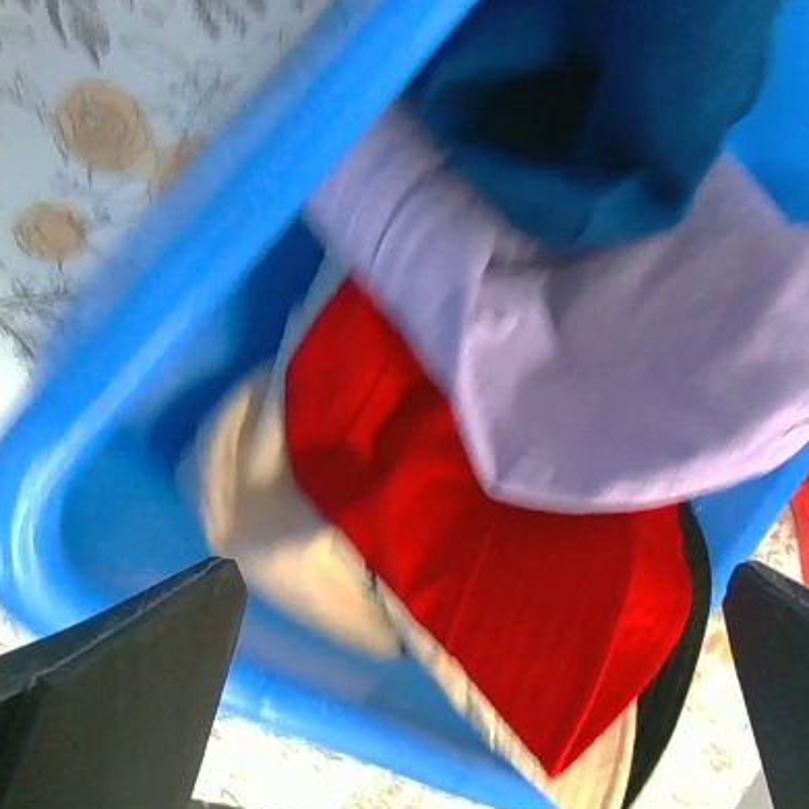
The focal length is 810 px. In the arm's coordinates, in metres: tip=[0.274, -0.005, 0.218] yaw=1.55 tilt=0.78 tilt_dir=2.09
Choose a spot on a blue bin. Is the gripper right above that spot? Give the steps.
Blue bin: pixel (118, 383)
Where the gripper would land: (109, 303)
Offset right in the image ~ -0.037 m
Offset up in the image ~ 0.024 m, ignoring height (the point only appears below the landing spot because of the viewpoint)
Image right, in the arm's axes = (cos(yaw), sin(yaw)) = (cos(1.55), sin(1.55)) = (0.021, 1.000)
Image up, in the arm's axes = (-sin(yaw), cos(yaw)) = (-1.000, 0.021)
Move = offset right * image right + offset up * image up = -0.037 * (0.021, 1.000) + 0.024 * (-1.000, 0.021) = (-0.025, -0.036) m
New position = tip + move = (0.274, -0.005) + (-0.025, -0.036) = (0.249, -0.041) m
Length of the move = sqrt((-0.025)**2 + (-0.036)**2) = 0.044 m
Lined up (within 0.02 m)? 0.044 >= 0.02, so no
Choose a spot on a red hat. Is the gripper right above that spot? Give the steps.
Red hat: pixel (367, 429)
Where the gripper would land: (109, 303)
Offset right in the image ~ 0.050 m
Offset up in the image ~ -0.033 m
Image right, in the arm's axes = (cos(yaw), sin(yaw)) = (cos(1.55), sin(1.55)) = (0.021, 1.000)
Image up, in the arm's axes = (-sin(yaw), cos(yaw)) = (-1.000, 0.021)
Move = offset right * image right + offset up * image up = 0.050 * (0.021, 1.000) + (-0.033) * (-1.000, 0.021) = (0.034, 0.049) m
New position = tip + move = (0.274, -0.005) + (0.034, 0.049) = (0.308, 0.044) m
Length of the move = sqrt(0.034**2 + 0.049**2) = 0.060 m
Lined up (within 0.02 m)? 0.060 >= 0.02, so no
